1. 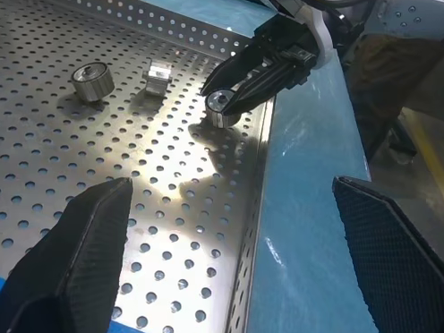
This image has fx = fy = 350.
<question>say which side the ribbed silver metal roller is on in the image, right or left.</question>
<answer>left</answer>
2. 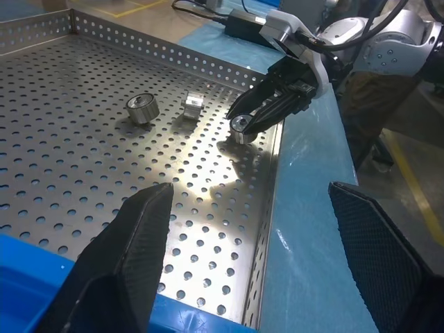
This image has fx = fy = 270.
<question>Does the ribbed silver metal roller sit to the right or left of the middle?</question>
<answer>left</answer>
